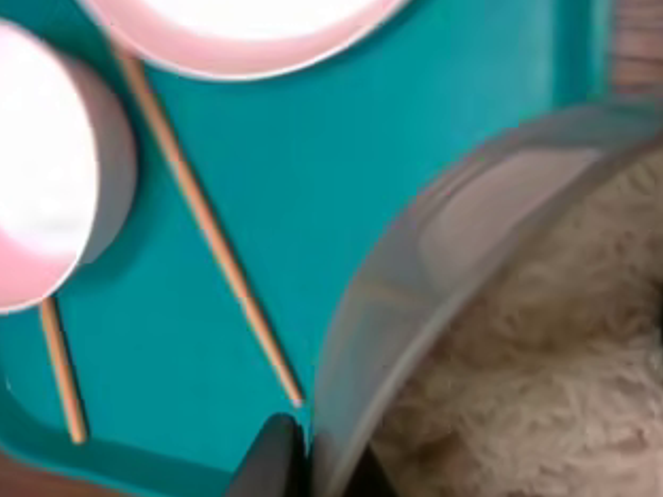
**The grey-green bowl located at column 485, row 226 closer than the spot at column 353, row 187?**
yes

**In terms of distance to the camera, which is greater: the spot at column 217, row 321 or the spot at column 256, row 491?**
That would be the spot at column 217, row 321.

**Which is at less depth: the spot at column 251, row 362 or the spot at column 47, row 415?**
That's the spot at column 251, row 362.

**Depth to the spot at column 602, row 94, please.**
22.3 cm.

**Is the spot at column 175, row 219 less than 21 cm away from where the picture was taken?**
no

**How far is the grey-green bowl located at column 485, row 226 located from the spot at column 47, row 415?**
About 33.1 cm apart.

